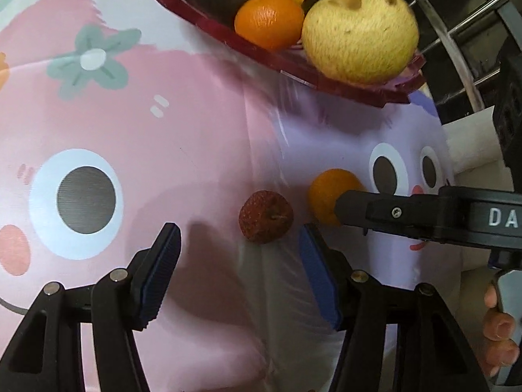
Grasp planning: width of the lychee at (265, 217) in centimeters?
~3.3 cm

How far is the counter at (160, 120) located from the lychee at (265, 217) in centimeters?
~9.1 cm

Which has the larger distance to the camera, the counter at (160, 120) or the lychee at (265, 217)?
The counter

